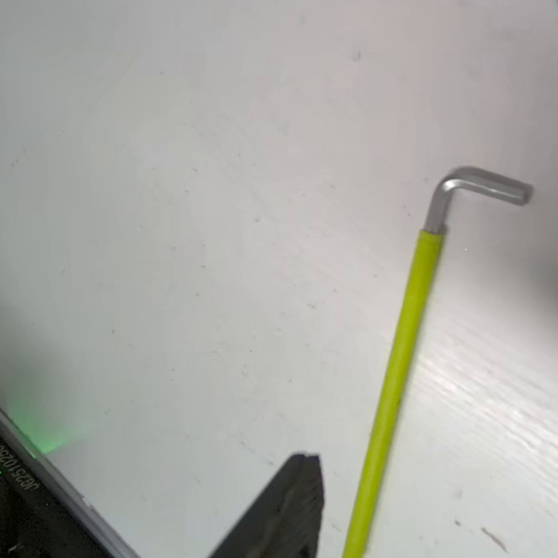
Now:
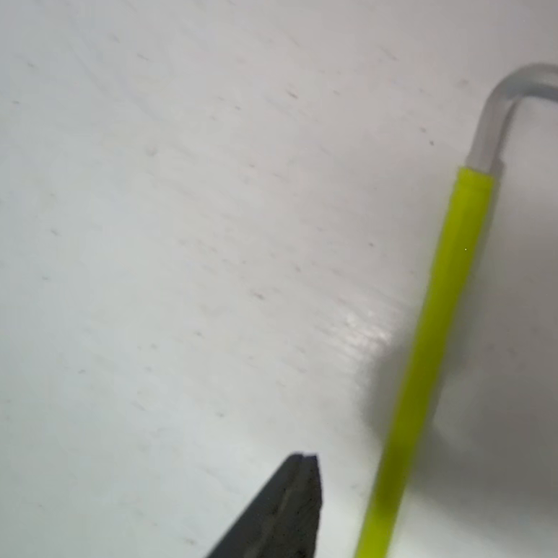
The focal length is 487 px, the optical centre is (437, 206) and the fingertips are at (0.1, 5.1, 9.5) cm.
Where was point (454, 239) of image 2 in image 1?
[418, 273]
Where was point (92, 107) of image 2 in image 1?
[226, 193]
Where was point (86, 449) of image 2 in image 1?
[214, 400]
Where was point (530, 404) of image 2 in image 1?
[469, 377]
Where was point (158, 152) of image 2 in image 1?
[260, 220]
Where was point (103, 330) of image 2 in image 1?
[226, 326]
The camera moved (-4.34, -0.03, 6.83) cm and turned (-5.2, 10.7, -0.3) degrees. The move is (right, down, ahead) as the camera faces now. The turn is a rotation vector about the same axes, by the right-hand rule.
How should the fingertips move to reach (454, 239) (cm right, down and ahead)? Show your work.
Same point in image 1: (418, 273)
Lens distortion: small
Without the rotation = (418, 273) rotated by (5.2, -10.7, 0.3) degrees = (325, 229)
Parallax in x = 325 - 454 = -129 px
Pixels from centre = 325 - 437 = -112 px
Depth = (focal length × move right - pixels from centre × move ahead) / parallax = (487 × (-4.34) - (-112) × 6.83) / (-129) = (-2113.58 - (-764.96)) / (-129) = -1348.62 / (-129) = 10.5 cm
Right of the camera = (x - centre x) × depth / focal length = (454 - 437) × 10.5 / 487 = 0.4 cm
Down from the camera = (y - centre y) × depth / focal length = (239 - 206) × 10.5 / 487 = 0.7 cm
From the fingertips = (right, down, depth) - fingertips = (0.4, 0.7, 10.5) - (0.1, 5.1, 9.5) = (0.3, -4.4, 1.0) cm
If I closed now, would that point be between the fingertips? no
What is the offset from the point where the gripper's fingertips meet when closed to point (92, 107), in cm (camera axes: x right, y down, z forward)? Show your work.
Same point in image 1: (226, 193)
Lens distortion: small, but non-square pixels can throw off triangulation
Depth by eye ≈ 12.2 cm
Right of the camera ≈ -8.7 cm
Down from the camera ≈ -2.3 cm
From the fingertips = (right, down, depth) - fingertips = (-8.7, -2.3, 12.2) - (0.1, 5.1, 9.5) = (-8.8, -7.4, 2.7) cm
If I closed now, would that point be between the fingertips? no
